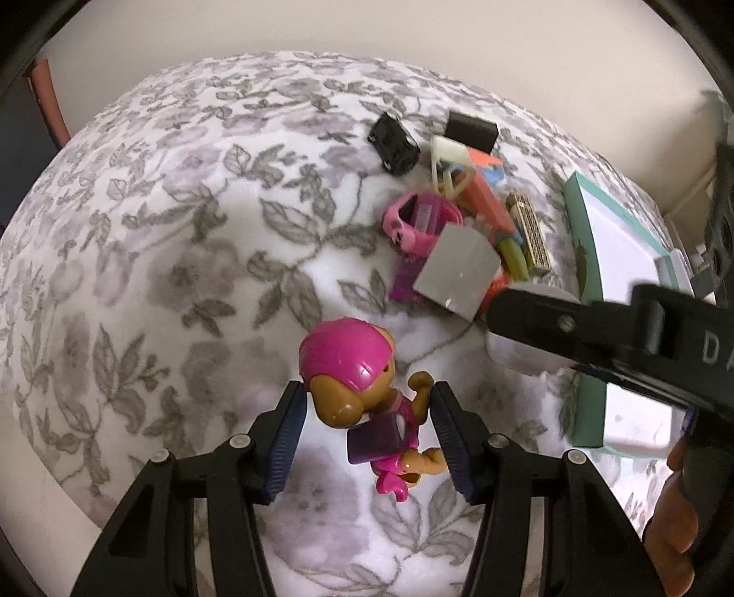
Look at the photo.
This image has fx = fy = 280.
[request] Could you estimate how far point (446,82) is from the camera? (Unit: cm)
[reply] approx. 32.8 cm
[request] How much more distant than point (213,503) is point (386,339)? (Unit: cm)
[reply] approx. 5.5 cm
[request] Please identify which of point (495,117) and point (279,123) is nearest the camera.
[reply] point (279,123)
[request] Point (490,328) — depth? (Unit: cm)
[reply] approx. 10.5 cm
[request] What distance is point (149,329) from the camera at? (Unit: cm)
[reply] approx. 14.2 cm
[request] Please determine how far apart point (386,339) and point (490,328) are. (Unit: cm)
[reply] approx. 4.2 cm
